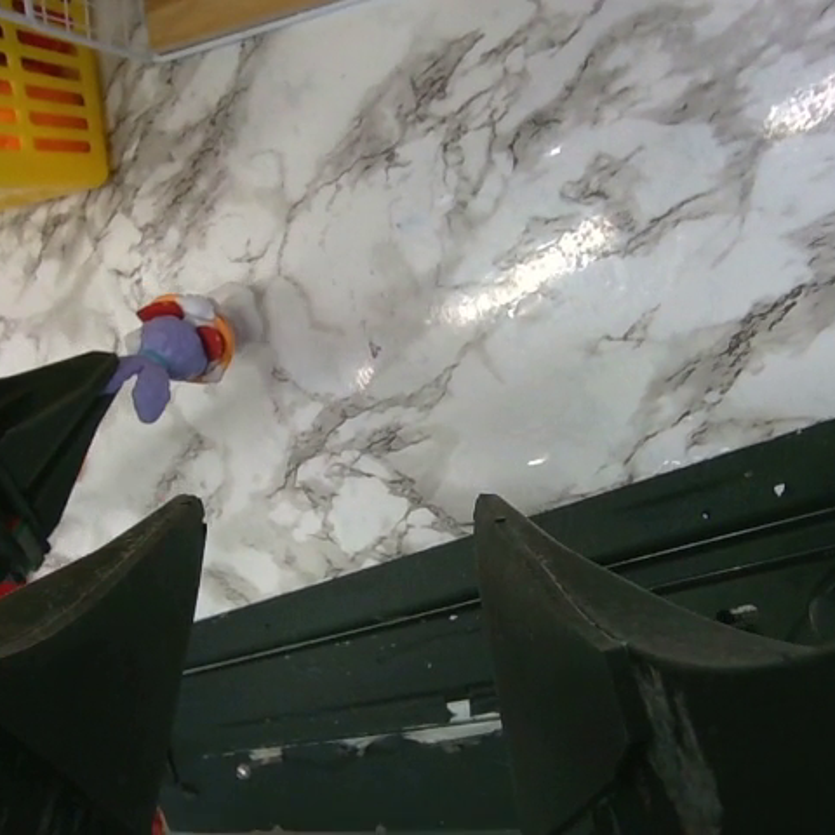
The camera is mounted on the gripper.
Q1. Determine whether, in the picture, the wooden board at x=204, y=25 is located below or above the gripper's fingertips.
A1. In the picture, the wooden board at x=204, y=25 is above the gripper's fingertips.

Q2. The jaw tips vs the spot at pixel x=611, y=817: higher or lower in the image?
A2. The jaw tips are higher in the image.

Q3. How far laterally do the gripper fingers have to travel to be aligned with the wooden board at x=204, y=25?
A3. About 3.1 inches left.

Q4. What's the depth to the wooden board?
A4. It's about 14.3 inches away.

